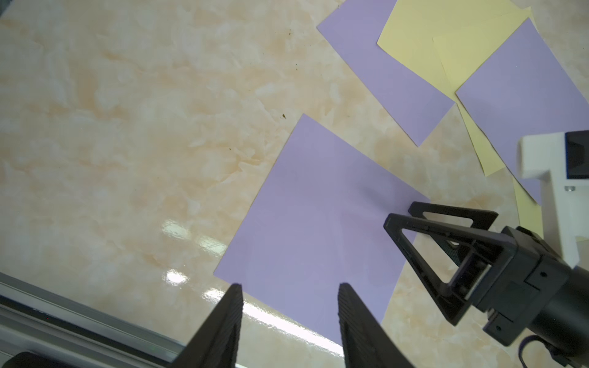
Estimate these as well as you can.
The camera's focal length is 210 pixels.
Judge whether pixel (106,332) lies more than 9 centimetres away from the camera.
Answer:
yes
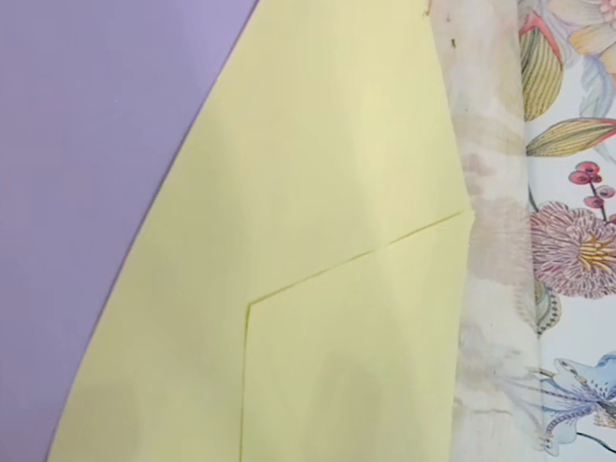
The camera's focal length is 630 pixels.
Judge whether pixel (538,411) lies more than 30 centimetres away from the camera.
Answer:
yes
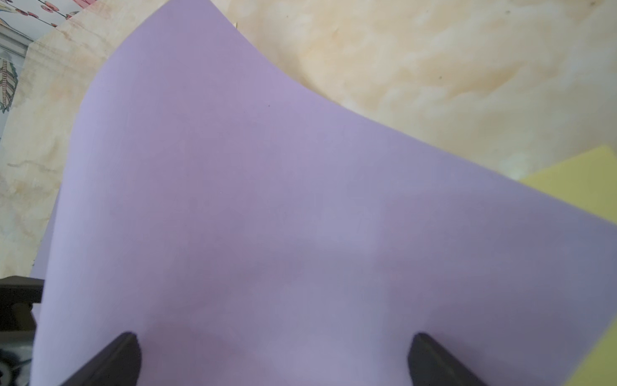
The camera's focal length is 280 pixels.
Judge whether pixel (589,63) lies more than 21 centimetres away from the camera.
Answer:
no
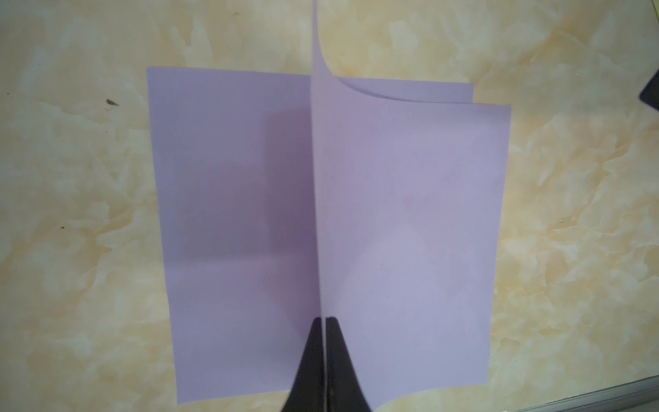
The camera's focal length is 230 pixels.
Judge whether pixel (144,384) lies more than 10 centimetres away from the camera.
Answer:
yes
